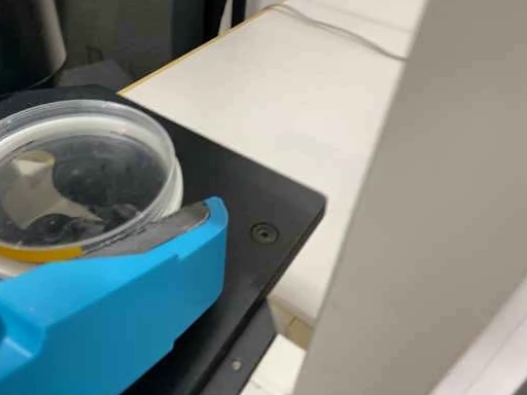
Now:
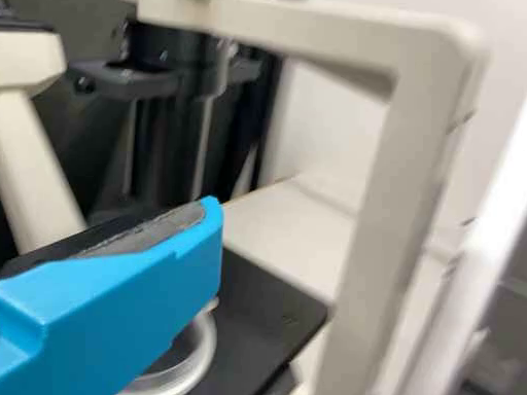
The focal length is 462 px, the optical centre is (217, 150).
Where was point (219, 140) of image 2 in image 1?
out of view
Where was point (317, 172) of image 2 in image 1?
out of view
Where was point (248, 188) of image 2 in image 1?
[232, 26]
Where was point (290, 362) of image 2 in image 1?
[266, 300]
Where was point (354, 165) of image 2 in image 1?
out of view
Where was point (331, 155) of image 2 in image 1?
out of view
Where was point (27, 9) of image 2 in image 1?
out of view
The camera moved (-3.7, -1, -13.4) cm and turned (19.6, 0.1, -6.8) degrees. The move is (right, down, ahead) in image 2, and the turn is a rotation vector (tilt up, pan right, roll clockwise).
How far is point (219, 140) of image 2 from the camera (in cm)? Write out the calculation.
Same point in image 1: out of view, so can't triangulate
Depth ≈ 114.0 cm
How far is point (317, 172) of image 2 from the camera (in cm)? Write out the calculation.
Same point in image 1: out of view, so can't triangulate
Depth ≈ 107.3 cm
